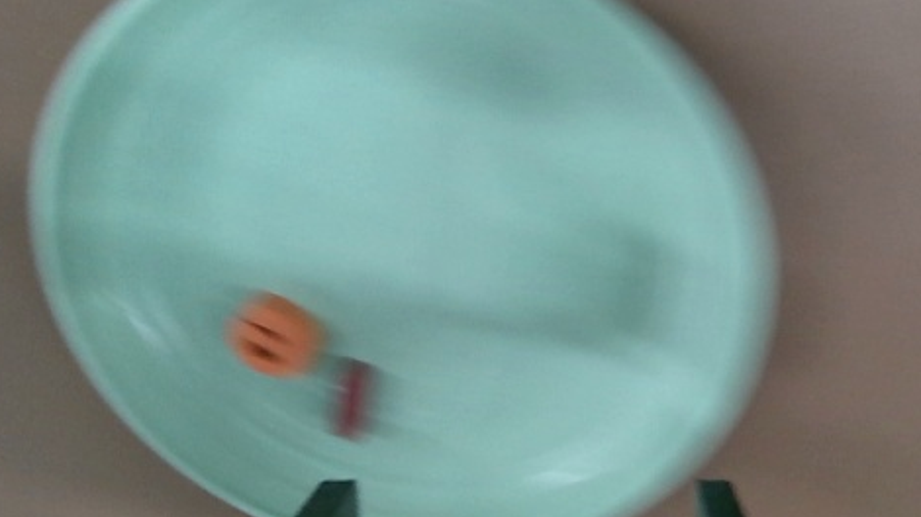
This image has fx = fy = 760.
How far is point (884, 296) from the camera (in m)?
0.234
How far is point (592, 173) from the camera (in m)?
0.213
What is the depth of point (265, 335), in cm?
23.3
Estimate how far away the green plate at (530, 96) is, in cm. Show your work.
Physical size ≈ 21.4 cm
Edges: (42, 118), (762, 358)
Size in pixels = √((762 - 42)² + (358 - 118)²) = 759 px
Distance from the camera = focal length × physical size / size in pixels = 760 × 21.4 / 759 = 21.4 cm
